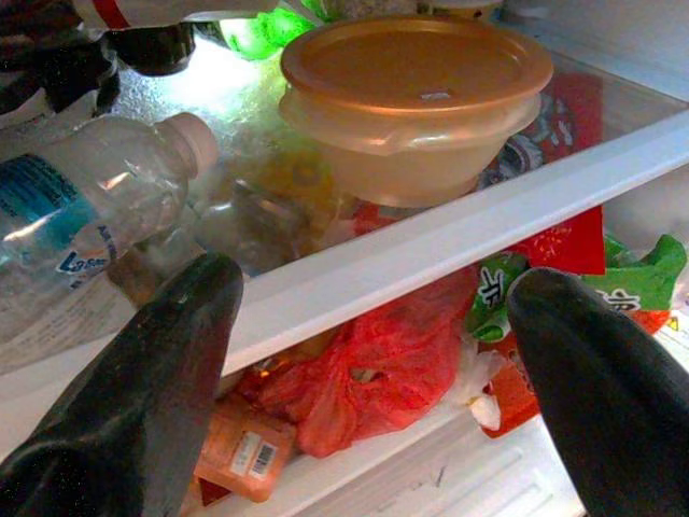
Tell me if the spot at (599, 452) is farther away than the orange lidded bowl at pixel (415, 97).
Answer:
no
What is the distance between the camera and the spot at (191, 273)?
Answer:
0.086 m
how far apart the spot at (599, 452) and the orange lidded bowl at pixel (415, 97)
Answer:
0.148 m
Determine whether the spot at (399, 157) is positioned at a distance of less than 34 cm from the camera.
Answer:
yes
